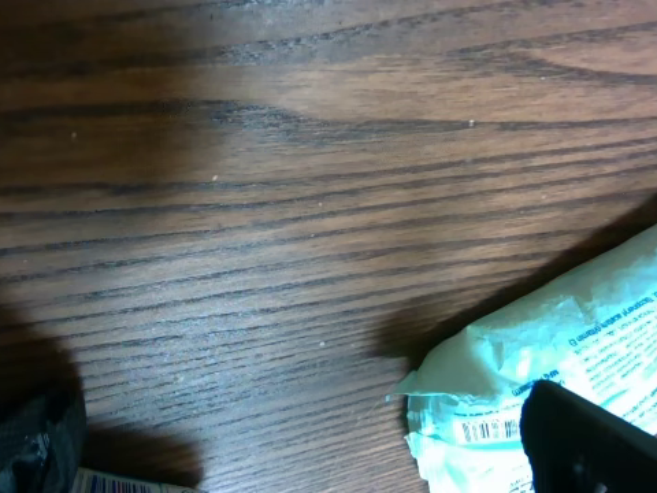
The straight-line distance between the surface at (475, 121) and the surface at (359, 226) is 1.4 in.
The range from the camera to the surface at (526, 386) is 4.6 in.
The distance from the surface at (526, 386) to the surface at (449, 210) is 1.9 in.
Looking through the camera, the surface at (106, 212) is about 3.2 in away.
Taking depth into account, the surface at (112, 178) and the surface at (106, 212) are 0.3 in apart.
The z-distance from the camera to the surface at (475, 121) is 4.0 in.
